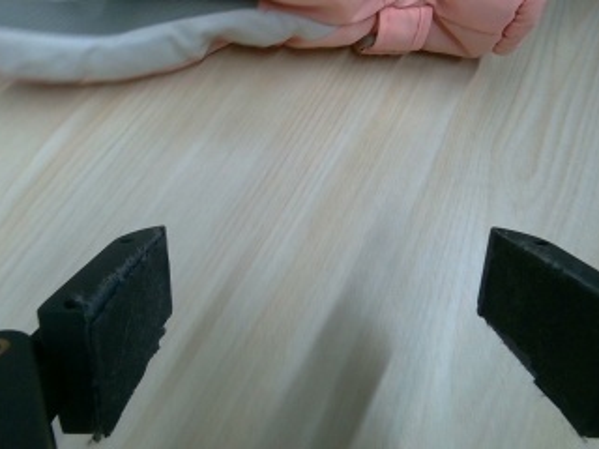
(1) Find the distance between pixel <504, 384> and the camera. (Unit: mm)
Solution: 130 mm
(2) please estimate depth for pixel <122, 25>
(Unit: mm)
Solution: 138 mm
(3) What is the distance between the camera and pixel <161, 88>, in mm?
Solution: 154 mm
